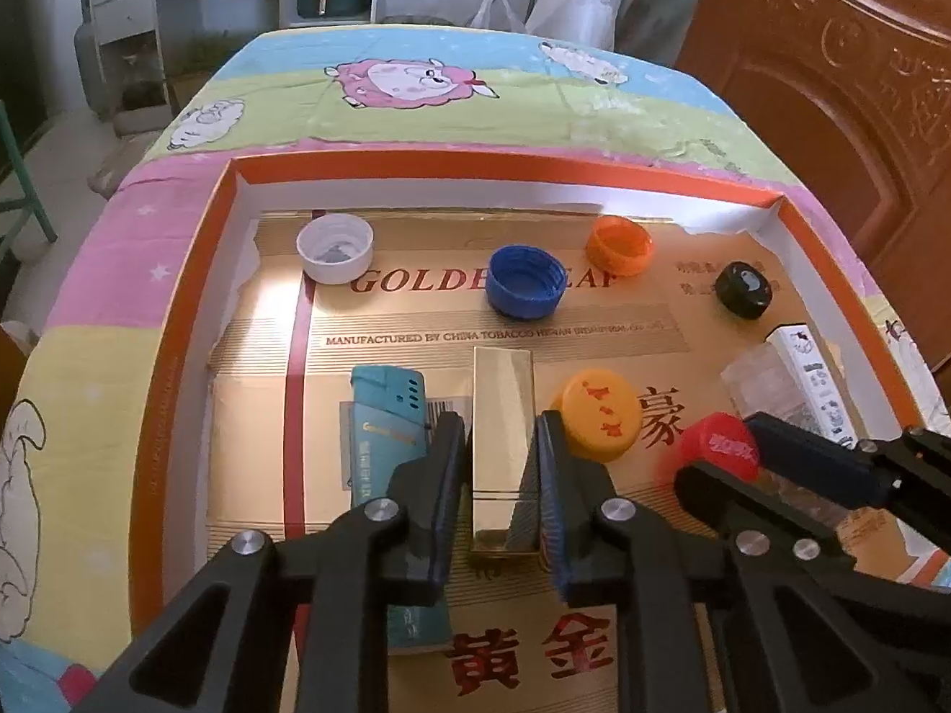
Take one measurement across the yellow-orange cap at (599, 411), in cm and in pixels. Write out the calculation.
True size: about 3.0 cm
Endpoints: (583, 369), (618, 458)
Apparent size = sqrt((618 - 583)^2 + (458 - 369)^2) = 96 px
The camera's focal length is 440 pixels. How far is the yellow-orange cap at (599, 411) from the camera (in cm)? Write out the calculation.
Distance = focal length * true size / apparent size = 440 * 3.0 / 96 = 13.8 cm
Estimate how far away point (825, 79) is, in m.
0.487
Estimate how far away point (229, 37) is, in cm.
125.6
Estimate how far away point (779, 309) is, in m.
0.202
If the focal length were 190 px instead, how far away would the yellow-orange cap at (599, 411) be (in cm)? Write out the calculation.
Distance = focal length * true size / apparent size = 190 * 3.0 / 96 = 5.9 cm
